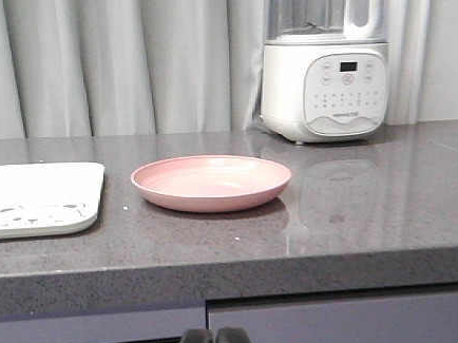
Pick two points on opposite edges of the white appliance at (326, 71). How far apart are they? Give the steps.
Physical span ≈ 21.7 cm
Edges: (263, 71), (386, 71)
Span in pixels = 386 − 263 = 123 px
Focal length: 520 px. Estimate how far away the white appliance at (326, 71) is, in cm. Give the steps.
Distance = focal length × physical span / span in pixels = 520 × 21.7 / 123 = 91.7 cm
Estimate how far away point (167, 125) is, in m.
1.070
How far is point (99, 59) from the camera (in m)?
1.013
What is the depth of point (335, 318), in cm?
52.1
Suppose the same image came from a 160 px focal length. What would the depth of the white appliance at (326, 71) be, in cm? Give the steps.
Distance = focal length × physical span / span in pixels = 160 × 21.7 / 123 = 28.2 cm
